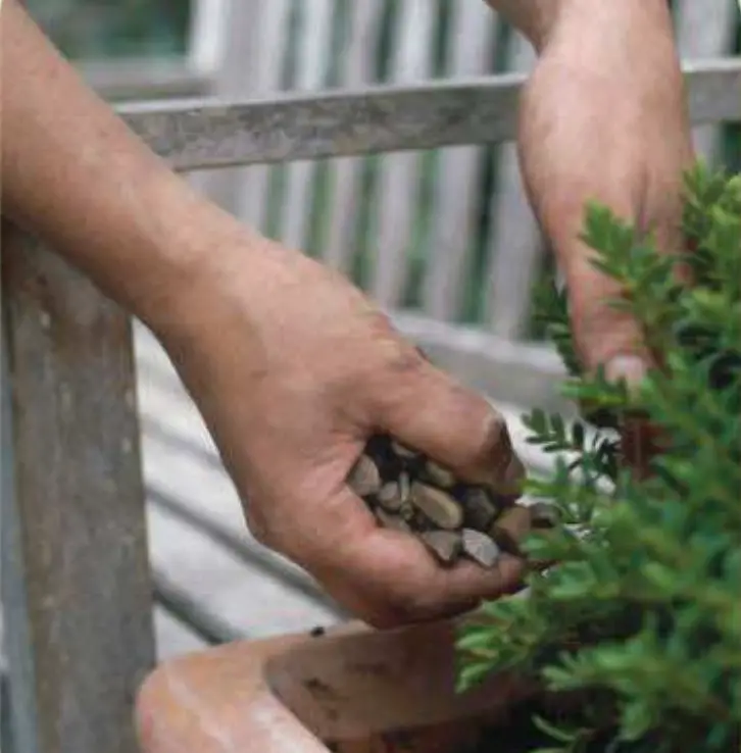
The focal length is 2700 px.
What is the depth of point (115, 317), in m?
1.05
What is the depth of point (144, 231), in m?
0.91
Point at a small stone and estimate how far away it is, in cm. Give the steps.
Pixel: (437, 506)
Edge pixels: (411, 486), (461, 524)
Size in pixels = sqrt((461 - 411)^2 + (524 - 486)^2) = 63 px
Real size ≈ 2.1 cm
Depth = focal length * real size / size in pixels = 2700 * 2.1 / 63 = 90.0 cm
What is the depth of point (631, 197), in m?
0.89
